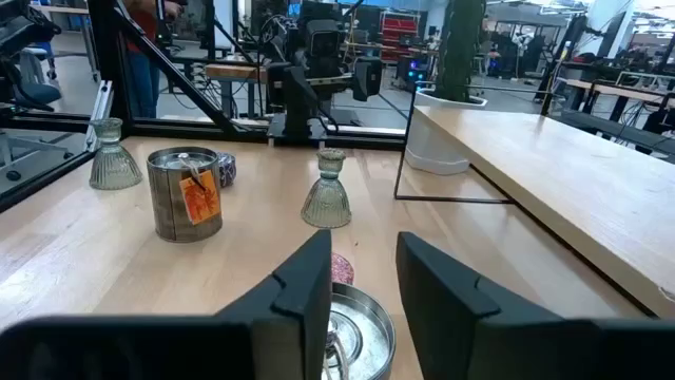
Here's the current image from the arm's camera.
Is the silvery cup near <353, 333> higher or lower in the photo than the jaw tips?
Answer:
Lower
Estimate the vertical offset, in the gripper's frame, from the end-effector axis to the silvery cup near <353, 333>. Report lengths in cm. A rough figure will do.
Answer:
Down by 8 cm
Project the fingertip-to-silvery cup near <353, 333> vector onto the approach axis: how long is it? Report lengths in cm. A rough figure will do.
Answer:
5 cm
